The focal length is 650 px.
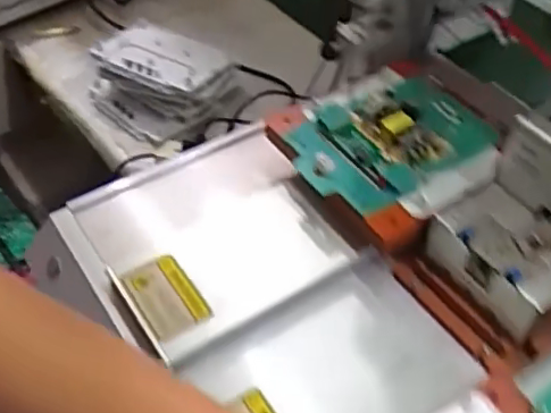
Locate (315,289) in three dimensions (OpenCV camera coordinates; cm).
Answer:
(3.7, 7.8, 60.9)

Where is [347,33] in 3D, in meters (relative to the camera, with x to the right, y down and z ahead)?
(0.065, -0.157, 0.594)

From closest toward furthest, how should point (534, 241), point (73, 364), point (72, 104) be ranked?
point (73, 364)
point (534, 241)
point (72, 104)

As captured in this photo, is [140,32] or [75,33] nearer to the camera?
[140,32]

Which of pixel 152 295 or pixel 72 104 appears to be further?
pixel 72 104

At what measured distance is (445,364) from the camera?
56.0cm

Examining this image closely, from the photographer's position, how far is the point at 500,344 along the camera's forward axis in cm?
55.6

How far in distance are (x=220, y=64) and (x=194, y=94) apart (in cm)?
6.0

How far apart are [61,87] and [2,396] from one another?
81.5 cm

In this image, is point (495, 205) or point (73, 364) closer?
point (73, 364)

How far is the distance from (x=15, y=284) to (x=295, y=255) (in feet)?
1.069

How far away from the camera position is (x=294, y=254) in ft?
2.141

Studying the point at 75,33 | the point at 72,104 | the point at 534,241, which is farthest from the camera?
the point at 75,33

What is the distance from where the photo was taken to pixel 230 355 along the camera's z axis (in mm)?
586

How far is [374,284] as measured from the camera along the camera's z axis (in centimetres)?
61.8

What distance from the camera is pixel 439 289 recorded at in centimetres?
59.4

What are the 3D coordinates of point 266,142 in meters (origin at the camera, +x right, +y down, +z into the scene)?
(-0.009, -0.068, 0.700)

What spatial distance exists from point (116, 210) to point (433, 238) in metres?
0.360

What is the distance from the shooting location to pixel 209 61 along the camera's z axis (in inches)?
38.58

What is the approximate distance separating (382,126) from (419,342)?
215mm

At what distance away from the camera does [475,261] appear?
55.4 centimetres

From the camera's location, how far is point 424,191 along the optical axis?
61.1 cm

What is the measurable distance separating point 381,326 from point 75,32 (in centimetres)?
89.2
